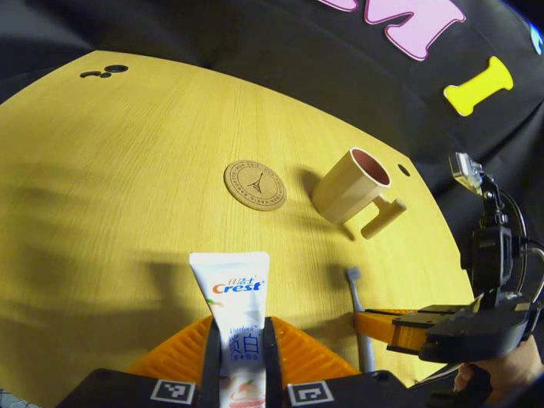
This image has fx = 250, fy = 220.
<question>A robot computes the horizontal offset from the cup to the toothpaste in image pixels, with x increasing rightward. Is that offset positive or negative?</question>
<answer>Negative</answer>
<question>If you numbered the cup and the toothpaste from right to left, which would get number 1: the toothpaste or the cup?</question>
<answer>The cup</answer>
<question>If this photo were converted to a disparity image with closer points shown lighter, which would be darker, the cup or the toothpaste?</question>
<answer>The cup</answer>
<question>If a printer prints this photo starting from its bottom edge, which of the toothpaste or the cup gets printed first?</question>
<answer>The toothpaste</answer>
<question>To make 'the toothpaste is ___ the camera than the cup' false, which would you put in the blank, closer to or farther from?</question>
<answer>Farther from</answer>
